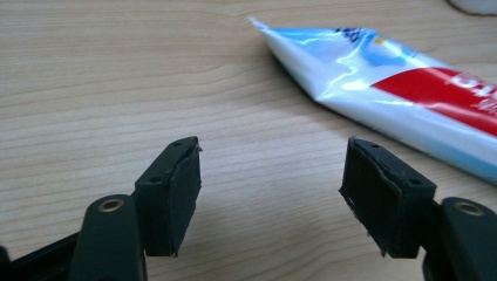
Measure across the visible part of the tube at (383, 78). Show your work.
Actual size ≈ 4.6 cm
Edge pixels: (363, 124), (399, 44)
Apparent size = √((399 - 363)² + (124 - 44)²) = 88 px
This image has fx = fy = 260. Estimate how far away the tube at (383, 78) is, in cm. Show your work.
Depth = focal length × actual size / apparent size = 260 × 4.6 / 88 = 13.6 cm
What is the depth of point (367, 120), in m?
0.137
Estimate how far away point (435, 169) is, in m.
0.137
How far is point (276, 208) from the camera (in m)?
0.122
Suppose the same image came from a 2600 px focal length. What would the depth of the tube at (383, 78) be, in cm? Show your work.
Depth = focal length × actual size / apparent size = 2600 × 4.6 / 88 = 135.9 cm
